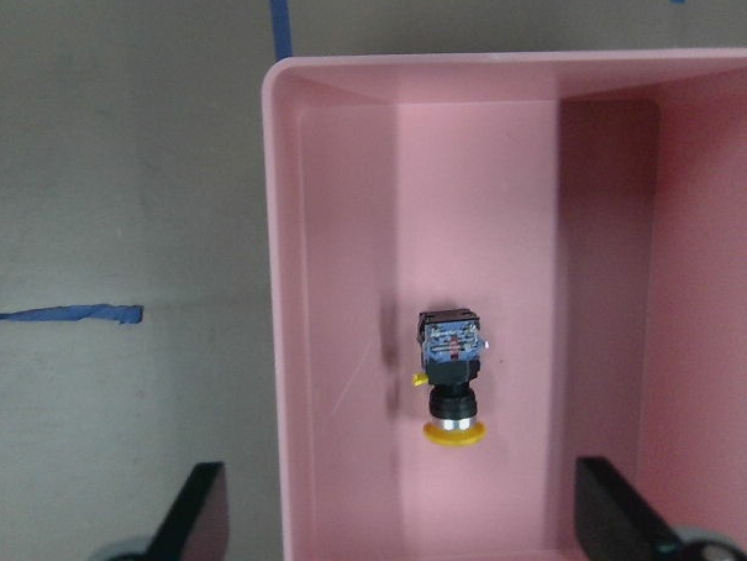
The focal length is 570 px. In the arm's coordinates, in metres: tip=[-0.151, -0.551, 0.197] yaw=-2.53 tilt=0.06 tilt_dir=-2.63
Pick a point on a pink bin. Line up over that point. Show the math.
Pink bin: at (558, 195)
Spot straight below the gripper: (358, 325)
Offset right in the picture ≈ 0.124 m
Offset up in the picture ≈ 0.077 m
Picture right, in the arm's axes = (cos(yaw), sin(yaw)) = (cos(-2.53), sin(-2.53)) = (-0.819, -0.574)
Picture up, in the arm's axes = (-sin(yaw), cos(yaw)) = (0.574, -0.819)
Move = offset right × picture right + offset up × picture up = 0.124 × (-0.819, -0.574) + 0.077 × (0.574, -0.819) = (-0.057, -0.134) m
Goal = tip + move = (-0.151, -0.551) + (-0.057, -0.134) = (-0.208, -0.685) m
Length of the move = √((-0.057)² + (-0.134)²) = 0.146 m
Lined up to begin with (within 0.02 m)? 0.146 ≥ 0.02, so no
